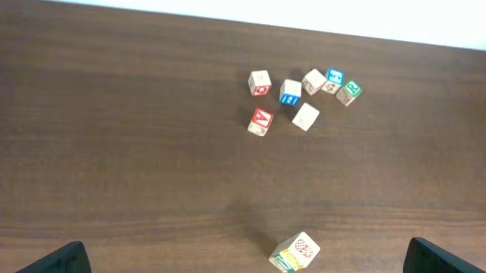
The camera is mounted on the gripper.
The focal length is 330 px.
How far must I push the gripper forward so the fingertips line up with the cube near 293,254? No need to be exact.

0.22 m

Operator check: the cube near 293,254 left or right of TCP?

right

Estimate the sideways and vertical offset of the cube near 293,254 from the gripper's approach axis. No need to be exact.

0.05 m right, then 0.22 m down

